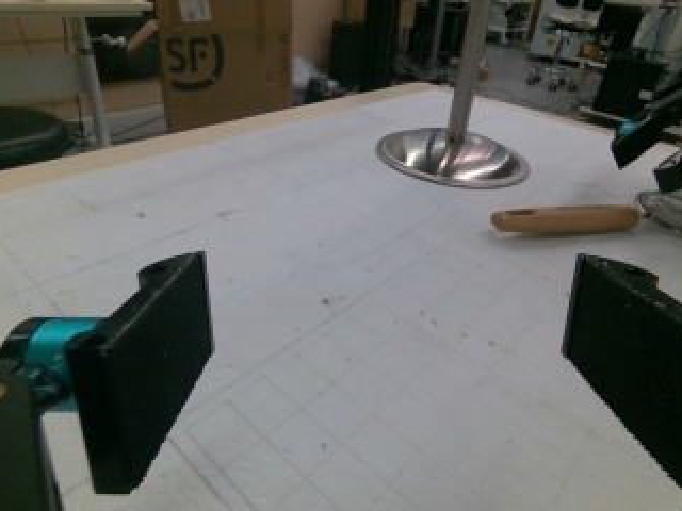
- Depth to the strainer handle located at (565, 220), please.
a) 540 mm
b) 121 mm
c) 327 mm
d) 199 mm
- c
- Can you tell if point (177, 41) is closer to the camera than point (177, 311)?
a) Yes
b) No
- b
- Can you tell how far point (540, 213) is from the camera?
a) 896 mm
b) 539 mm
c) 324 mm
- c
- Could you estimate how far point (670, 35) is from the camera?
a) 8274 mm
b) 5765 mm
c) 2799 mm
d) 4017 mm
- c
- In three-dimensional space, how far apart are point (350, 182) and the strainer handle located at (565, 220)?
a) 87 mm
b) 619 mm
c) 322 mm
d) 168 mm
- d
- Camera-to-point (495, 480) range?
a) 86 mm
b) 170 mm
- b
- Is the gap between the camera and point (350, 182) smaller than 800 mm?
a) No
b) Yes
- b
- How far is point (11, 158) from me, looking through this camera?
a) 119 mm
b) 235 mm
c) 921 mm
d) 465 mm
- c
